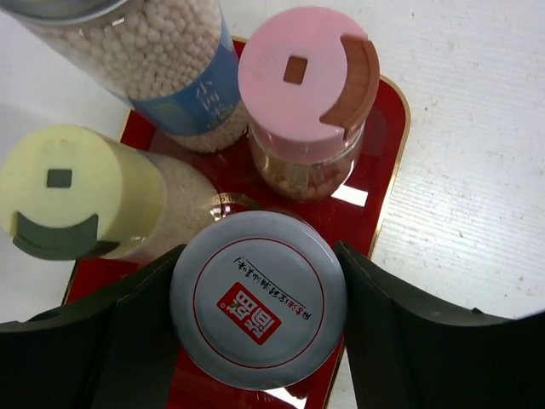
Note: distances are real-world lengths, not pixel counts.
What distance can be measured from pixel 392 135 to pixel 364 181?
0.032 m

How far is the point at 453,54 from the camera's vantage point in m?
0.216

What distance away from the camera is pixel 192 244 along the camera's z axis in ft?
0.349

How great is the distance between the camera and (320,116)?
0.107 metres

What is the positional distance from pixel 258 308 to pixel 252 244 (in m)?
0.020

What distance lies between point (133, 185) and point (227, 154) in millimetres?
108

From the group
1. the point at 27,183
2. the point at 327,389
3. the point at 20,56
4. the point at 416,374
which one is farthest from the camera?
the point at 20,56

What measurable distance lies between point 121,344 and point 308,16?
112 mm

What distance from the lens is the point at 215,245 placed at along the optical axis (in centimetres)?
10.5

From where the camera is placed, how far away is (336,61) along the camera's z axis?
0.108 meters

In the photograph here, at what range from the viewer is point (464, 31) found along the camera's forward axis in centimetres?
21.7

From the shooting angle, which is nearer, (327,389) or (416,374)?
(416,374)

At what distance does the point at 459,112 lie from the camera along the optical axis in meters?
0.213

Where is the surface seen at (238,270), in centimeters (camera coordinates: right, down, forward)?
(-1.1, 1.9, 10.4)

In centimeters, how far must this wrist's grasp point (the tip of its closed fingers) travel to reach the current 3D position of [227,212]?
7.2

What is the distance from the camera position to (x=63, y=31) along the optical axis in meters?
0.089

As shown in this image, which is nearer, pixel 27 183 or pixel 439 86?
pixel 27 183

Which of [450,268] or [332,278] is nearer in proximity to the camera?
[332,278]

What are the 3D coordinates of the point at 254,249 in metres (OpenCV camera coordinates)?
(-0.006, 0.013, 0.104)

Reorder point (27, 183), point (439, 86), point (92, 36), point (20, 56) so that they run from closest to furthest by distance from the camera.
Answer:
point (92, 36)
point (27, 183)
point (439, 86)
point (20, 56)

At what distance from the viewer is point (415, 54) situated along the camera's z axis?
0.218m

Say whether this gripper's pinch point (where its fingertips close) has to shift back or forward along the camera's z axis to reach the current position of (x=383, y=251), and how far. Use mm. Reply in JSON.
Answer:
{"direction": "forward", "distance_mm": 59}

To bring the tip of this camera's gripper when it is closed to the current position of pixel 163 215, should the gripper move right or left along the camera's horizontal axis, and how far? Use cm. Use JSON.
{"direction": "left", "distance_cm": 4.1}

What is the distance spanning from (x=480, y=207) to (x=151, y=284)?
0.649 ft

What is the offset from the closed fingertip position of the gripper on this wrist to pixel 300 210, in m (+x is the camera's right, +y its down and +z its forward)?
(0.022, -0.018, 0.064)

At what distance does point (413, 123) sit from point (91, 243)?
19.4 centimetres

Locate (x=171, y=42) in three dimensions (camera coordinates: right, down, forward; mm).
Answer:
(-33, -53, 107)
